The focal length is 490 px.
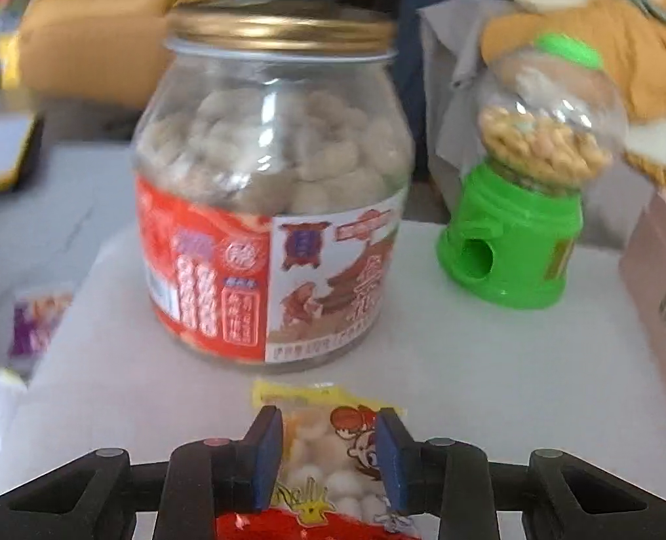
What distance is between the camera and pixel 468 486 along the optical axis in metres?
0.079

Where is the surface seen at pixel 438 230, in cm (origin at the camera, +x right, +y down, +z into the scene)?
(6.8, -2.6, 31.1)

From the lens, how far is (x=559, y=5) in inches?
35.15

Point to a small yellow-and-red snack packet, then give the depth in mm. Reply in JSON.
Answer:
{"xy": [324, 464], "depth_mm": 149}

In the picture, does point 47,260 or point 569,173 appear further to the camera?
point 47,260

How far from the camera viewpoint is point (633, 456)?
0.179 metres

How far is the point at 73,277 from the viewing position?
40.9 centimetres

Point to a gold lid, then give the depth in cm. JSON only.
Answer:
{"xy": [280, 31], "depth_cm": 14.4}

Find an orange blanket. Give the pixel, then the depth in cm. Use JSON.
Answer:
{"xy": [652, 68], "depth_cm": 71.4}

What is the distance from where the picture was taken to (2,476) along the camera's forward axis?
0.139m

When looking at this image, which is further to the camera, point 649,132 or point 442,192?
point 442,192

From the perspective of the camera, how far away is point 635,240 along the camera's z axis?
29.0cm

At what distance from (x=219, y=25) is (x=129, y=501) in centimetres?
13.8

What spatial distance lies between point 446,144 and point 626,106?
54.9cm

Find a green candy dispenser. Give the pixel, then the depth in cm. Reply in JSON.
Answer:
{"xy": [521, 179], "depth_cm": 23.6}

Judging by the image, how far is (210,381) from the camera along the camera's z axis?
0.192 m

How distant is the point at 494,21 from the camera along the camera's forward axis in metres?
1.009

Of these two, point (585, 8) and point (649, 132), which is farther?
point (585, 8)

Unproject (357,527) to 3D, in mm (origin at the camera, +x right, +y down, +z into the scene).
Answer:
(7, 72, 124)

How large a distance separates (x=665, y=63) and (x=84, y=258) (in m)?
1.006

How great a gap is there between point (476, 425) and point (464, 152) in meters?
1.041
